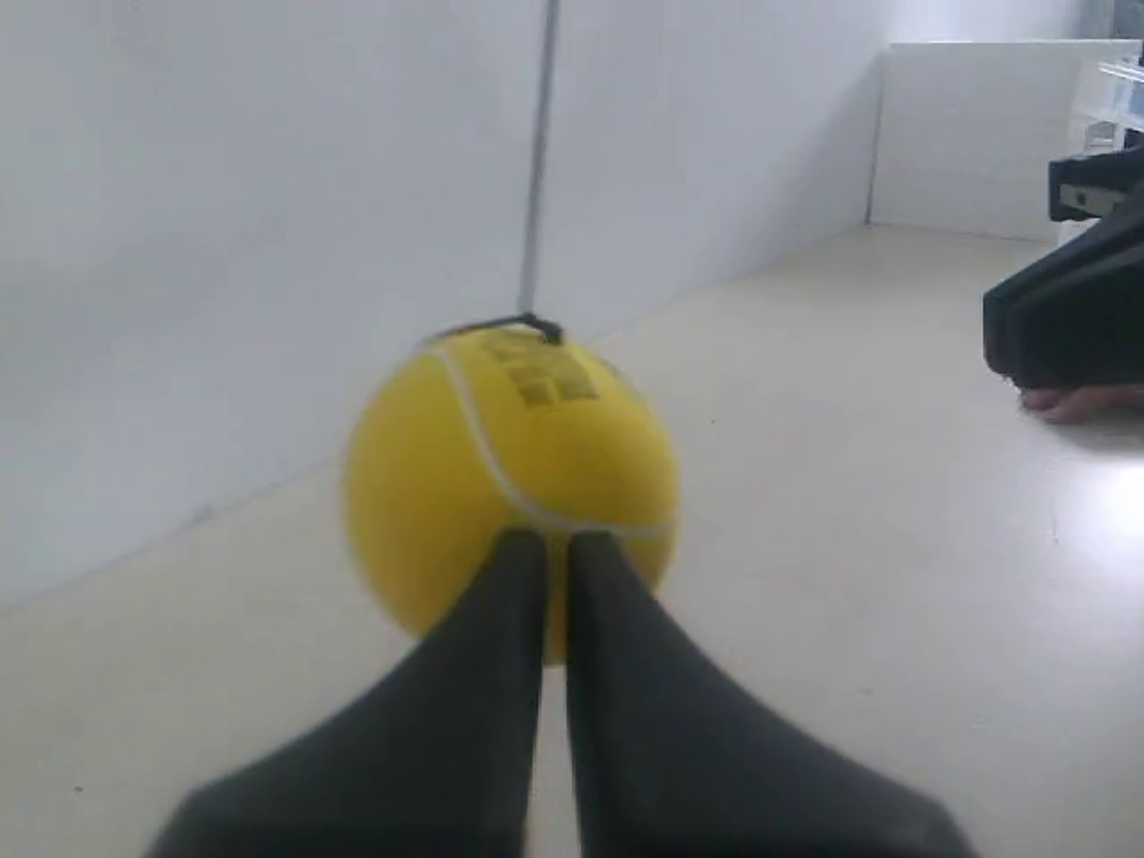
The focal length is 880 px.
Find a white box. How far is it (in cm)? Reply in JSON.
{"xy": [992, 133], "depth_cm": 108.4}
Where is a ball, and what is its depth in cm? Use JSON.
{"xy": [512, 467], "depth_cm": 13.1}
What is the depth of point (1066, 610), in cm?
40.9
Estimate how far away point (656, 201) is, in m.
0.779
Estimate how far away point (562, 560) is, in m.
0.111
